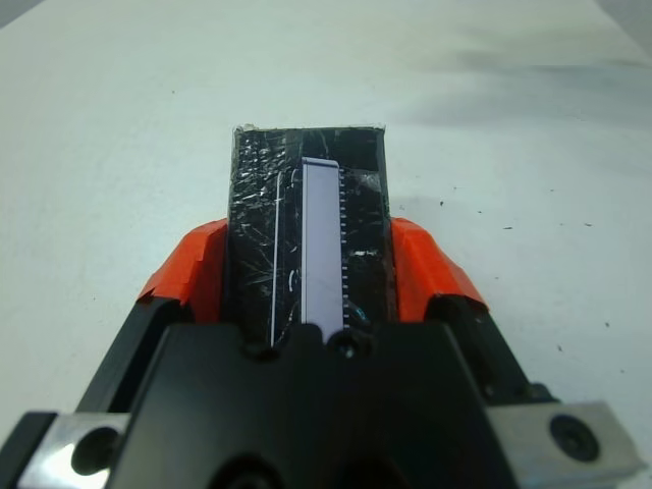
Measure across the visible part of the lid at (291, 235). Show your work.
Physical size ~ 5.8 cm
Endpoints: (228, 236), (390, 234)
Size in the image = sqrt((390 - 228)**2 + (236 - 234)**2) = 162 px
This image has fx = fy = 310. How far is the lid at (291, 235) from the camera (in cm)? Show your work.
Depth = focal length * physical size / size in the image = 310 * 5.8 / 162 = 11.1 cm
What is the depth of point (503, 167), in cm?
16.6
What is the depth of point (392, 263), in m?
0.10
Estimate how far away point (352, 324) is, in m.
0.10
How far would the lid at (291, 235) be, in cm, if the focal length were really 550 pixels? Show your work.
Depth = focal length * physical size / size in the image = 550 * 5.8 / 162 = 19.7 cm
